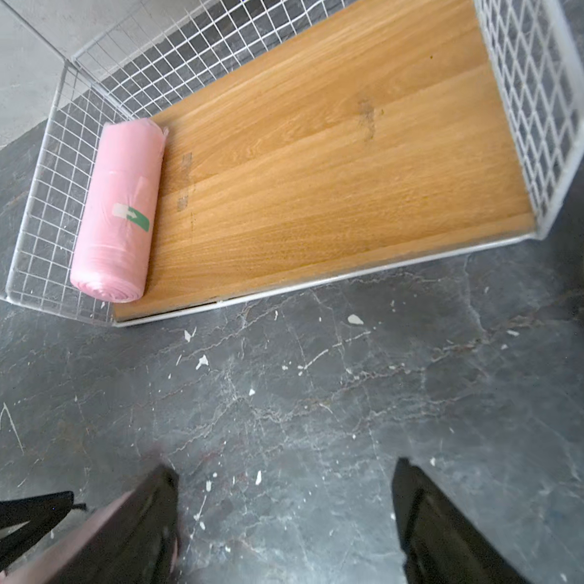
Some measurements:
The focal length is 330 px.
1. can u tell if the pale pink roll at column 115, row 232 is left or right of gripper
Going by the photo, left.
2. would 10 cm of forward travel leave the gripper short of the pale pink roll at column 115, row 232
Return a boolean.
true
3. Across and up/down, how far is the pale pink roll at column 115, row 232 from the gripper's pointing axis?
It's 12.3 cm to the left and 2.2 cm up in the gripper's frame.
